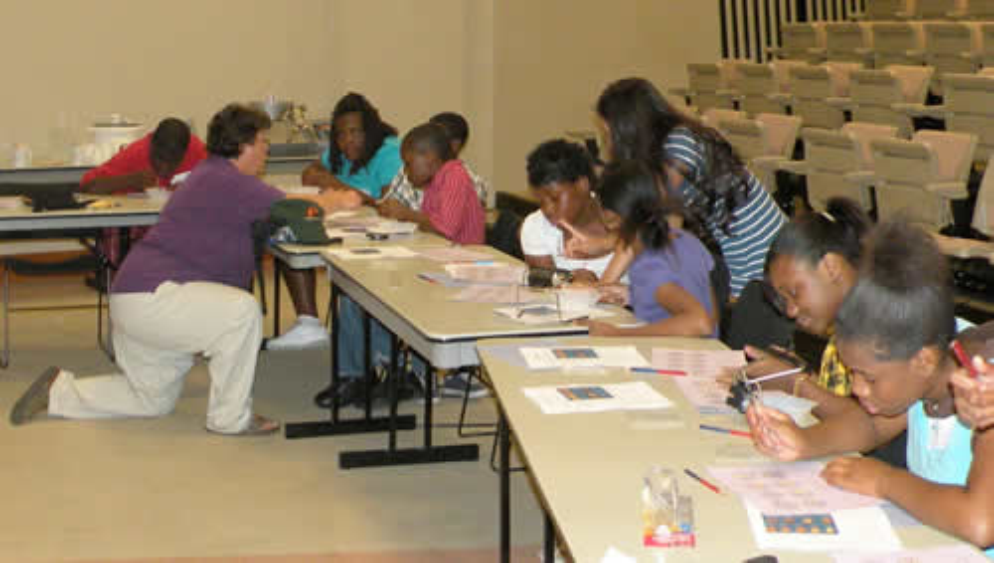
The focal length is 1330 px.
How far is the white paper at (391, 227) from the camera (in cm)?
603.9
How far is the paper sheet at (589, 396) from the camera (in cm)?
318.0
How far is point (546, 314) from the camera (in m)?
4.145
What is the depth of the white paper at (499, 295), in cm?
449.6
